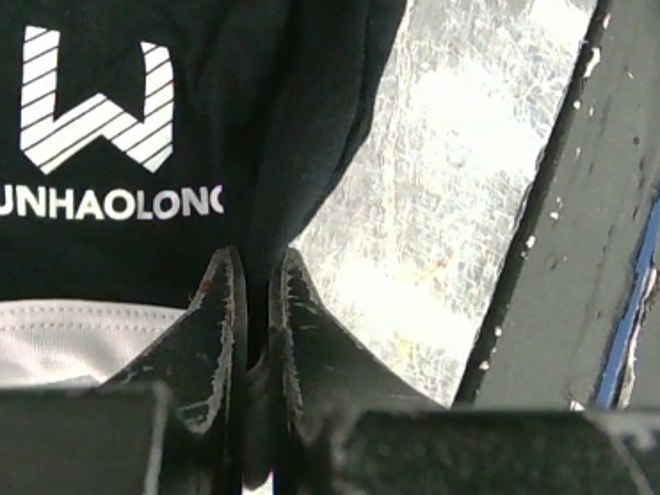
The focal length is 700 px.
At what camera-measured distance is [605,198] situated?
10.32 inches

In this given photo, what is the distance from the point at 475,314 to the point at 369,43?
10.9cm

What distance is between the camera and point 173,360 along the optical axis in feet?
0.287

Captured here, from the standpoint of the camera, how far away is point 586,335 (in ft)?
0.852

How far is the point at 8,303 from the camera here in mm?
128

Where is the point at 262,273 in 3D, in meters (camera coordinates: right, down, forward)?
(-0.012, 0.004, 0.126)

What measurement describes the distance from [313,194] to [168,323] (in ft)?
0.137

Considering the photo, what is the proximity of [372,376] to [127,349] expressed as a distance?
3.06 inches

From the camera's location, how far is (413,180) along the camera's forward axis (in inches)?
8.19

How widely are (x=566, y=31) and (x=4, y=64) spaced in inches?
7.55

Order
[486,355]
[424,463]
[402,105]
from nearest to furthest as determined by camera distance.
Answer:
1. [424,463]
2. [402,105]
3. [486,355]

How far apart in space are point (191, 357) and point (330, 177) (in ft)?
0.215

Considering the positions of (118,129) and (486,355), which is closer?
(118,129)

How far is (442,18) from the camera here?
21.1 cm

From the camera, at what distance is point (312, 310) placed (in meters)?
0.107

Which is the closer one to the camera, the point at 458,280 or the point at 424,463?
the point at 424,463

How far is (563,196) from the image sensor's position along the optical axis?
9.77 inches

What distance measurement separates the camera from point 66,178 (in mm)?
136

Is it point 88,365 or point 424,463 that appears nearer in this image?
point 424,463

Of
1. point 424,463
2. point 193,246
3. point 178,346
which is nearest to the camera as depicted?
point 424,463

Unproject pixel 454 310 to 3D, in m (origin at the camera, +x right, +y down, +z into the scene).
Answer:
(0.038, 0.019, 0.222)

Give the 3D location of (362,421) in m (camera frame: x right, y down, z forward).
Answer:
(0.001, 0.008, 0.034)
